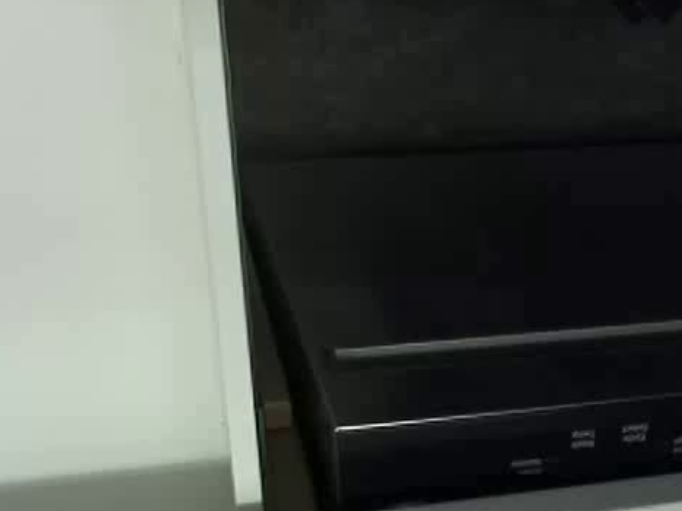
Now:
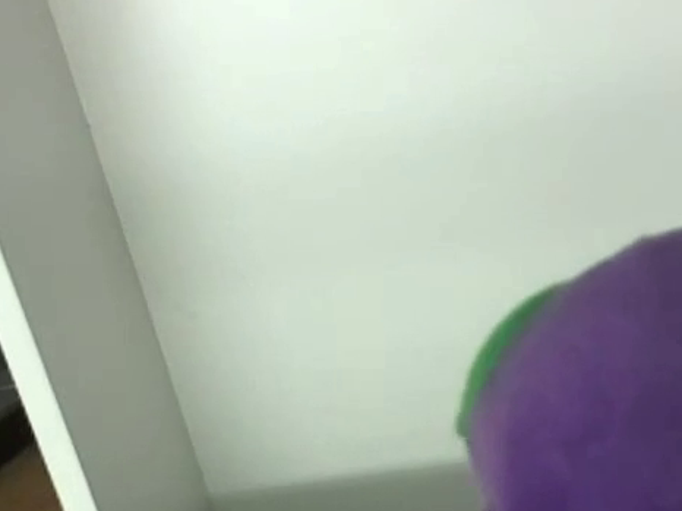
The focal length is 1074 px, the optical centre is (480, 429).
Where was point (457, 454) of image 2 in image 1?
out of view
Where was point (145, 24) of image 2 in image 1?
out of view
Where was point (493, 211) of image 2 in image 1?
out of view
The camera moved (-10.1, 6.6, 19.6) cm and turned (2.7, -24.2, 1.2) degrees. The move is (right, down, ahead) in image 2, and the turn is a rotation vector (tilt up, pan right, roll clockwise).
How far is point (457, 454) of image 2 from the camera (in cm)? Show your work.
Match in image 1: out of view, so can't triangulate
Depth ≈ 48.3 cm
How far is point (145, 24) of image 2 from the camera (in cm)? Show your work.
Match in image 1: out of view, so can't triangulate
Depth ≈ 42.3 cm
